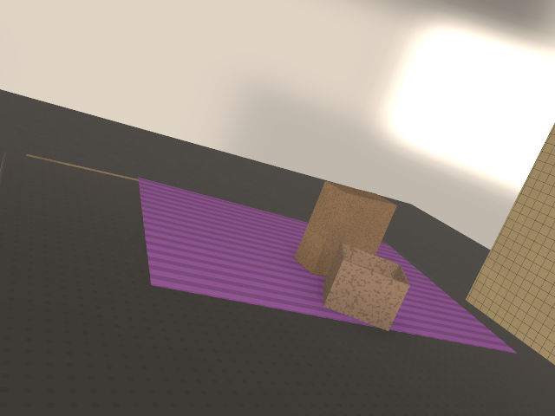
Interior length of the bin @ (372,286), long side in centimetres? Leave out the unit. 6.1
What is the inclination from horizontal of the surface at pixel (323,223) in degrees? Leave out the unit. 90
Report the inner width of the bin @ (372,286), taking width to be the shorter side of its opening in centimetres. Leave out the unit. 5.4
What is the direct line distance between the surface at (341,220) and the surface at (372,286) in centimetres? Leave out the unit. 9.1
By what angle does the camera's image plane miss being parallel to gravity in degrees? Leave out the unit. 14
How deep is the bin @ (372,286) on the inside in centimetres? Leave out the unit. 4.7
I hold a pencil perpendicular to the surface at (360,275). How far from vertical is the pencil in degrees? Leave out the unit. 90
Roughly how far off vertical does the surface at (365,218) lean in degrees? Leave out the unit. 0
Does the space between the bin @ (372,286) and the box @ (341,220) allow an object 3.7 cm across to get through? no
